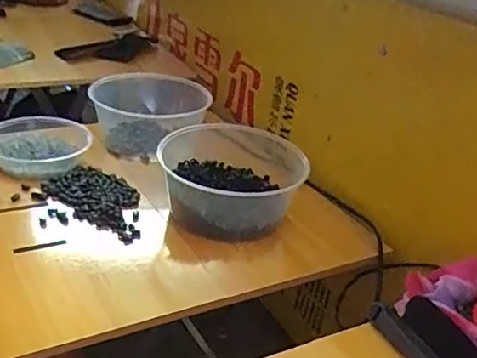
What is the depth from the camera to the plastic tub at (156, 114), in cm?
111.8
